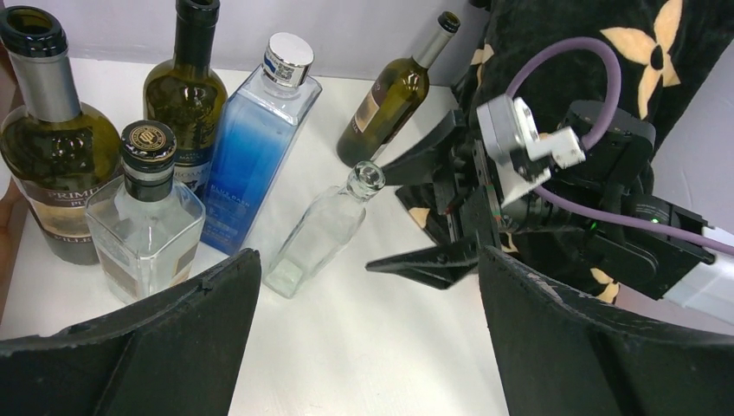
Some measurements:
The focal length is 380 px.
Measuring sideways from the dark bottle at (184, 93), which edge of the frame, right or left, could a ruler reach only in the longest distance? right
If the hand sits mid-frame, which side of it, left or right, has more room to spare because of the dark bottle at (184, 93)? right
